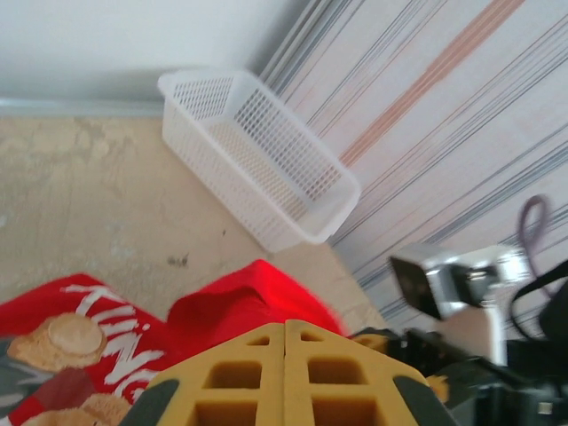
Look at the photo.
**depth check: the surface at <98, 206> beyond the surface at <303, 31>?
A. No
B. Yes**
A

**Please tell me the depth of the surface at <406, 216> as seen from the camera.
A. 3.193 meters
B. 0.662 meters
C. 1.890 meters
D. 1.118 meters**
B

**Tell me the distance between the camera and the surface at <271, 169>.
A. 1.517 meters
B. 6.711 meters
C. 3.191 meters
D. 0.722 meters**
D

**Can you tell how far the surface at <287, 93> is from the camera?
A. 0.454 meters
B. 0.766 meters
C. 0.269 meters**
B

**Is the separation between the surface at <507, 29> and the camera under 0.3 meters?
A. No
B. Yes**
A

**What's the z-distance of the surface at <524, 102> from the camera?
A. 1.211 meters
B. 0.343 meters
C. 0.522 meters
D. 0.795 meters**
C

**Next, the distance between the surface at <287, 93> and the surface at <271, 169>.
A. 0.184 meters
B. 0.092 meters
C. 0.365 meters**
A

